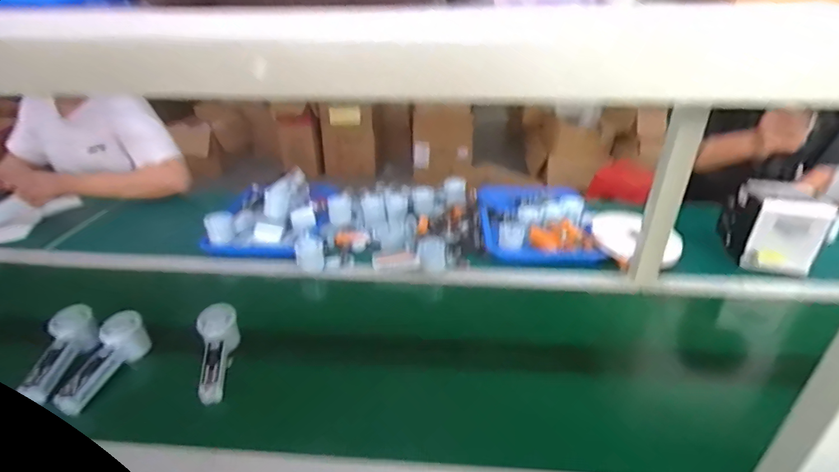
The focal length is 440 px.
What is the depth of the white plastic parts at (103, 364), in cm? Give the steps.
Edges: (52, 402), (143, 321)
Physical size ≈ 18.3 cm
Size in the image = sqrt((143 - 52)^2 + (402 - 321)^2) = 122 px
Distance = focal length * physical size / size in the image = 440 * 18.3 / 122 = 66.0 cm
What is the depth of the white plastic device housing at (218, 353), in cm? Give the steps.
Edges: (216, 303), (219, 402)
Physical size ≈ 15.4 cm
Size in the image = sqrt((219 - 216)^2 + (402 - 303)^2) = 99 px
Distance = focal length * physical size / size in the image = 440 * 15.4 / 99 = 68.4 cm
